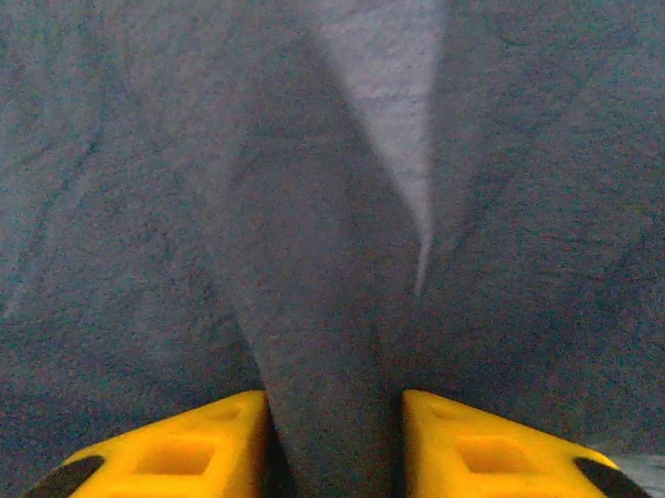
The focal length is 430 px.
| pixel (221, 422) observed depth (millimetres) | 75 |
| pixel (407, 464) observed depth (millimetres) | 78 |
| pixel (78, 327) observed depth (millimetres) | 91 |
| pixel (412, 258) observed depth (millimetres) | 83 |
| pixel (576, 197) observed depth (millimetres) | 85 |
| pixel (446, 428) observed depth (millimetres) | 72 |
